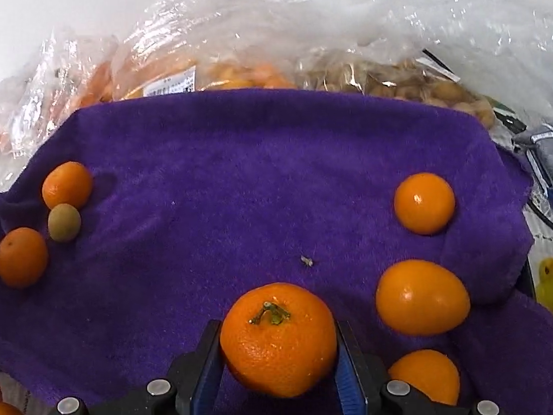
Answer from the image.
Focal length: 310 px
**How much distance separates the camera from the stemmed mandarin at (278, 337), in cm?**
9 cm

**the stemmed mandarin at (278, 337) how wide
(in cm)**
4 cm

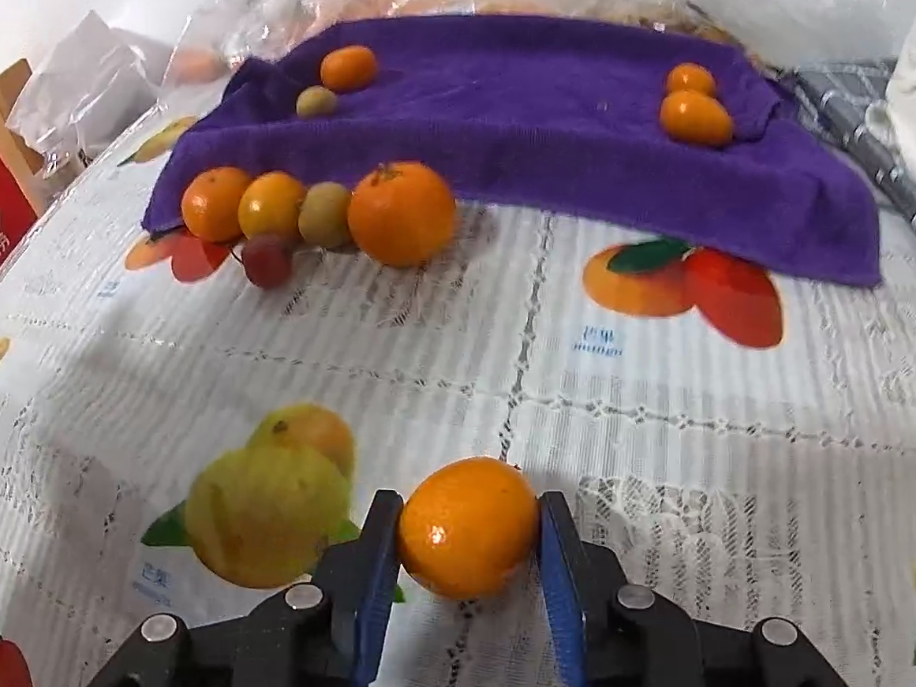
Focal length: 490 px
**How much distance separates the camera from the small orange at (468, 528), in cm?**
10 cm

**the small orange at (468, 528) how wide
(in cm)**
3 cm

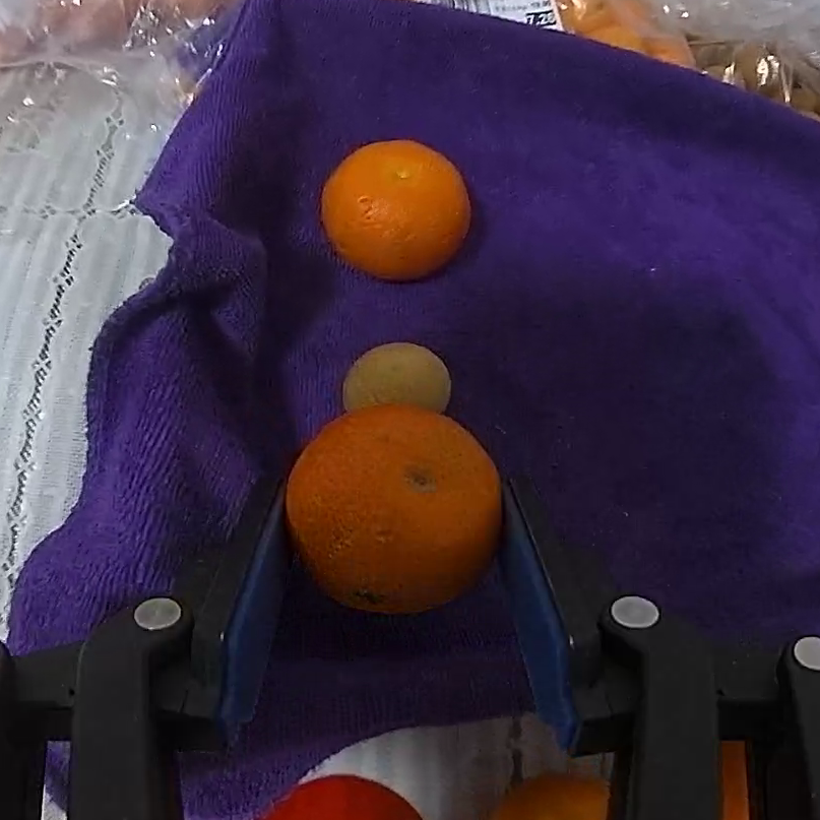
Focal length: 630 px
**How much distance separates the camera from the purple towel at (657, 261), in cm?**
20 cm

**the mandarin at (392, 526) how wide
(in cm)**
4 cm

